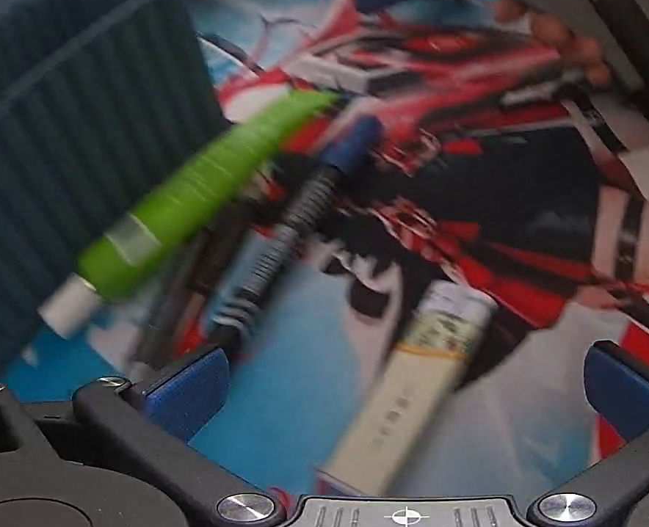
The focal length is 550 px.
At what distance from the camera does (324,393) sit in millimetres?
189

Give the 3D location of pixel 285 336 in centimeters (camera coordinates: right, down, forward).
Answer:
(-1.5, 2.8, 20.6)

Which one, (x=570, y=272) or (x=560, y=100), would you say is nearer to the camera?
(x=570, y=272)

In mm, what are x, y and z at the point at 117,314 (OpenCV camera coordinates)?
(-91, 23, 228)

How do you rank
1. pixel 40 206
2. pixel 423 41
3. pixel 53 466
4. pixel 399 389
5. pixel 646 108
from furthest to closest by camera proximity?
pixel 423 41 → pixel 646 108 → pixel 40 206 → pixel 399 389 → pixel 53 466

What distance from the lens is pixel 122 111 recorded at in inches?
8.72

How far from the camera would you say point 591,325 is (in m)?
0.181

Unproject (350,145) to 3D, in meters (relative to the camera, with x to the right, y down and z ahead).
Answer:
(0.011, -0.053, 0.244)

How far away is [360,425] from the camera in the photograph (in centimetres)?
17.3

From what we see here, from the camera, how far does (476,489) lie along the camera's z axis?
0.515ft

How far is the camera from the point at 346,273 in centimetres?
21.9

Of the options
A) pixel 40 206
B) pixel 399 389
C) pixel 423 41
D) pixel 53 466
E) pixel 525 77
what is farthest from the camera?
pixel 423 41

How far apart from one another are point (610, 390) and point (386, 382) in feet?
0.260

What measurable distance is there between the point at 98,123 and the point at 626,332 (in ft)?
0.740

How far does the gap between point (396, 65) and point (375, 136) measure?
2.96 inches

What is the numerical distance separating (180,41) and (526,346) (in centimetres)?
19.4

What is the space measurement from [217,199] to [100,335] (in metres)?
0.079

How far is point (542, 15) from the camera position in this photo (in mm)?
238

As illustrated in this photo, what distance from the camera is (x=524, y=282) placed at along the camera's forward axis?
0.198m

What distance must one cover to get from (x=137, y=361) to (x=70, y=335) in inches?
1.61

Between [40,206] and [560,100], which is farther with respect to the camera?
[560,100]

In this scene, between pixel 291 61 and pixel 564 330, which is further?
pixel 291 61

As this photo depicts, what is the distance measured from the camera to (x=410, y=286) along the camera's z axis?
0.209 meters
